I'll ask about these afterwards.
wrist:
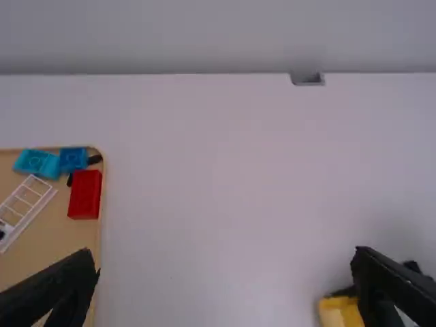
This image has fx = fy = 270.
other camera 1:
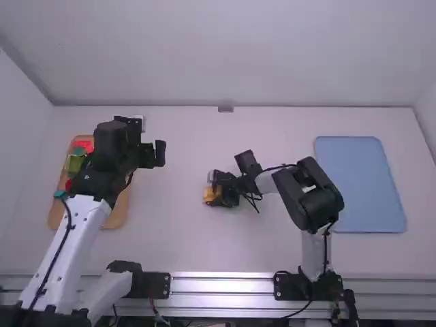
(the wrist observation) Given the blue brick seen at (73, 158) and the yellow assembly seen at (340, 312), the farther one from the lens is the blue brick.
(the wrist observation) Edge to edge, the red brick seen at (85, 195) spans four centimetres.
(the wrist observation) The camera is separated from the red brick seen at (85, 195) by thirty-five centimetres.
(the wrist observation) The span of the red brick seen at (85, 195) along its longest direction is seven centimetres.
